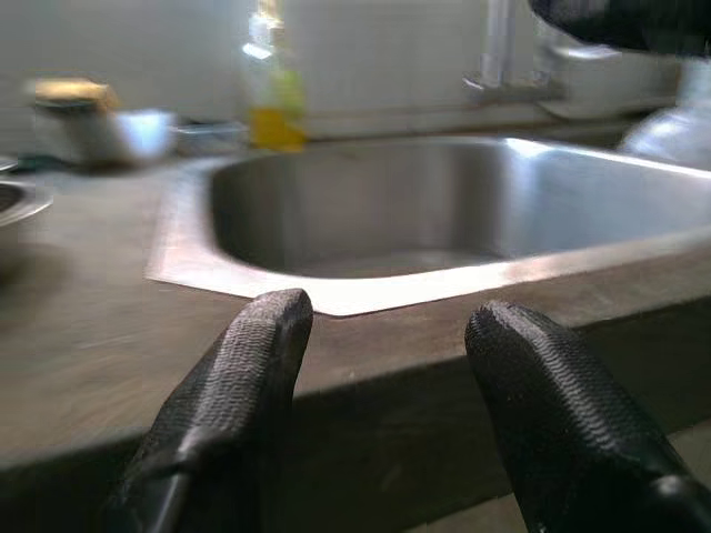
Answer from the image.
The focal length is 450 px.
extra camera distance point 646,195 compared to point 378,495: 32 cm
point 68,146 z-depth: 48 cm
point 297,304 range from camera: 10 cm
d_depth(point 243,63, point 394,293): 42 cm
